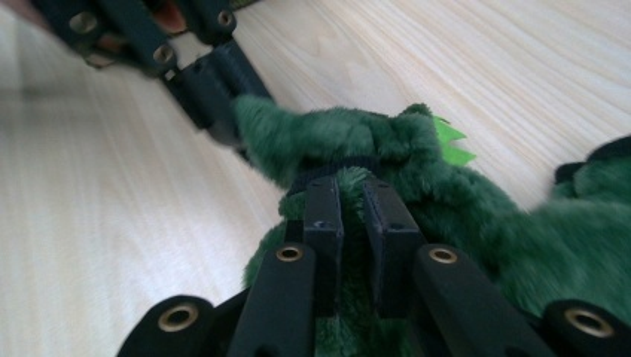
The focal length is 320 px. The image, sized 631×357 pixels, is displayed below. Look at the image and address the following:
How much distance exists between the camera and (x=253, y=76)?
11.6 centimetres

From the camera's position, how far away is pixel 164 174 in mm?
200

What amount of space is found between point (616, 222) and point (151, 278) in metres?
0.193

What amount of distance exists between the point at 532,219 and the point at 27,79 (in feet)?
1.149

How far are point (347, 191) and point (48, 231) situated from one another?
192 millimetres

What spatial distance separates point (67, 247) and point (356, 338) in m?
0.180

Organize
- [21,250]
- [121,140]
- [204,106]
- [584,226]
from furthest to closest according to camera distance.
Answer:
[121,140] → [21,250] → [204,106] → [584,226]

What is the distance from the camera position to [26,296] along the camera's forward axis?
17.0 centimetres

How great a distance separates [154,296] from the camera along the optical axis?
0.537 feet

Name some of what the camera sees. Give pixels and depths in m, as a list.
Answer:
- plush (415,162): 0.111 m

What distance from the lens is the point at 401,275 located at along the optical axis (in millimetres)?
74

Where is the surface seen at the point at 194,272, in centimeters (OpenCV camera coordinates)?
(-6.3, 4.9, 16.8)

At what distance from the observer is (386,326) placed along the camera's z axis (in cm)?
8.5

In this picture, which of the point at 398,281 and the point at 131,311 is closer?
the point at 398,281

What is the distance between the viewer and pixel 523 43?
224 mm

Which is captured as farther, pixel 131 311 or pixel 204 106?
pixel 131 311

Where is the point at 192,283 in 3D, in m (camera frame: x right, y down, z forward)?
(-0.063, 0.054, 0.165)

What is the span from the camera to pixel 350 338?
8.4cm
